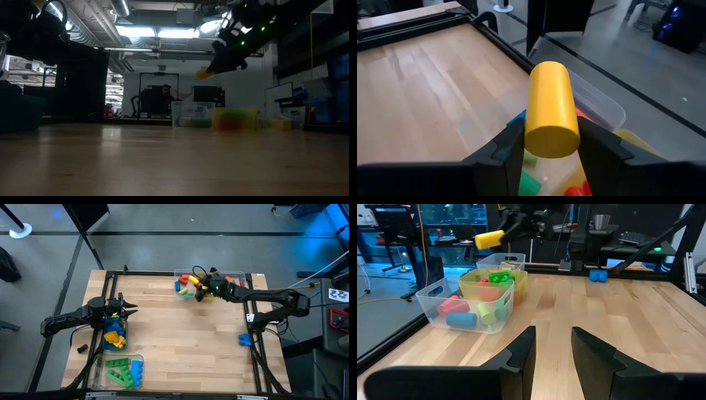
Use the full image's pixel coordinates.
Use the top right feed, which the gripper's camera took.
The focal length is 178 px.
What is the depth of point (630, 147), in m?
0.07
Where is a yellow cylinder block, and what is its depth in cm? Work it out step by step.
Location: (551, 106)
Edge pixels: (526, 109), (575, 109)
Apparent span = 575 - 526 = 49 px
Actual span ≈ 2.7 cm
Depth = focal length × actual span / apparent span = 178 × 2.7 / 49 = 9.8 cm
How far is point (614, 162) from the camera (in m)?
0.06
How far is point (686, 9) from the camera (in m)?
2.05
